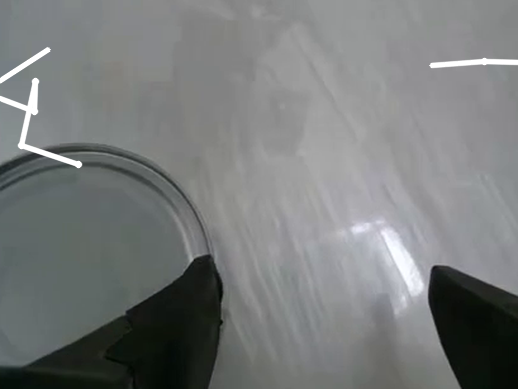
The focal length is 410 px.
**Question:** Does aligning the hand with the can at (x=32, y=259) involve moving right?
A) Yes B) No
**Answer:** B

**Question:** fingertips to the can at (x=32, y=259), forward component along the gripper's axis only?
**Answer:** 1.8 cm

